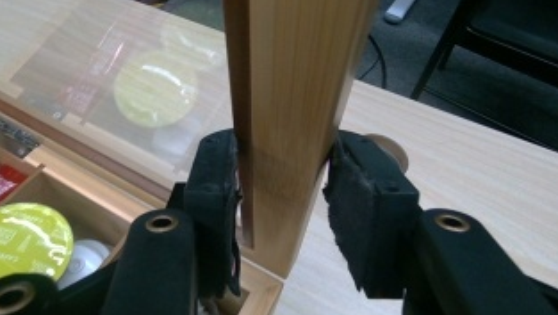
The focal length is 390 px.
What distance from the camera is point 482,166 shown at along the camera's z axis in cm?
34.6

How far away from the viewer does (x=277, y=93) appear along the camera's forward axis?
76 mm

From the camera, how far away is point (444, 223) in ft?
0.241

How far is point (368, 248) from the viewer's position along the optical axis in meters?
0.081

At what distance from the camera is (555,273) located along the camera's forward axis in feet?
0.967

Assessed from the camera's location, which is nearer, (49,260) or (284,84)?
(284,84)

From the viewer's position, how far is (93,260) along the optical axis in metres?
0.215

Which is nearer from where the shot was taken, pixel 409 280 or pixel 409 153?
pixel 409 280

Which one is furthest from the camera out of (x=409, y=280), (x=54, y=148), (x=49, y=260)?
(x=54, y=148)

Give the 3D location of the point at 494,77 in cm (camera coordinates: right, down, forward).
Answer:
(77.4, -29.2, 143.9)

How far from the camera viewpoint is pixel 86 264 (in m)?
0.212

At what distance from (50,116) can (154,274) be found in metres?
0.201

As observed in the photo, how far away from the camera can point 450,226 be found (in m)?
0.072

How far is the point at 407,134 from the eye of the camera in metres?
0.360

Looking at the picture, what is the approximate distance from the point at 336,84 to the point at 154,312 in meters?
0.048

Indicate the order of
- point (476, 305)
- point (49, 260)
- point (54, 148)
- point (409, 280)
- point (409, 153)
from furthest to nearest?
point (409, 153), point (54, 148), point (49, 260), point (409, 280), point (476, 305)

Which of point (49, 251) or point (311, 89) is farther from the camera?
point (49, 251)

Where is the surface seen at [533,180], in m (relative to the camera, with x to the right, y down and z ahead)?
(0.214, 0.019, 0.343)

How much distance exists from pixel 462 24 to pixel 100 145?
93.5 cm

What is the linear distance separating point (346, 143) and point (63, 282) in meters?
0.182

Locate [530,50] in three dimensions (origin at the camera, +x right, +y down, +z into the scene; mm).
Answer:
(536, -230, 856)

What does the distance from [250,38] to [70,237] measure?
0.175 m

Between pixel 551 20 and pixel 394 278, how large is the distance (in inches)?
41.66
